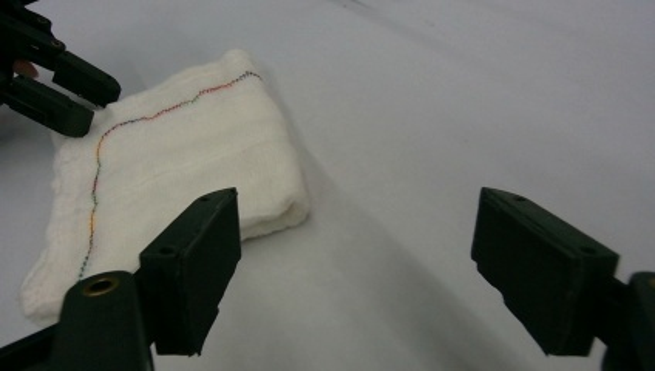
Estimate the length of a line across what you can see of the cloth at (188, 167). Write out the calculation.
Physical span ≈ 12.9 cm
Opposite edges: (50, 223), (284, 129)
Span in pixels = √((284 − 50)² + (223 − 129)²) = 252 px
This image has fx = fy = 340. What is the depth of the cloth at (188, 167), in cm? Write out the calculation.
Distance = focal length × physical span ÷ span in pixels = 340 × 12.9 ÷ 252 = 17.4 cm
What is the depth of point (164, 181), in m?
0.172
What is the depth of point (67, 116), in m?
0.198
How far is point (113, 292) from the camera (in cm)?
6.2
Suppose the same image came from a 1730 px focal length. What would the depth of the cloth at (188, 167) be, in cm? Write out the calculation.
Distance = focal length × physical span ÷ span in pixels = 1730 × 12.9 ÷ 252 = 88.6 cm
